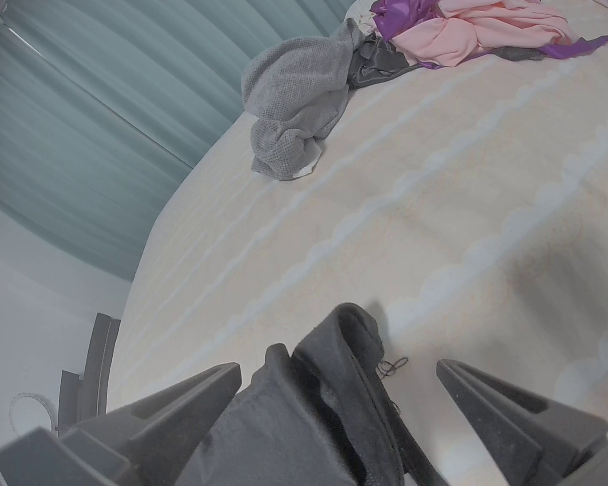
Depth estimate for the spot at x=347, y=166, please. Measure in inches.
7.7in
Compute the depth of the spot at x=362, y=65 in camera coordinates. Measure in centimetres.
26.1cm
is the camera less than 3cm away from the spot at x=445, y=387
no
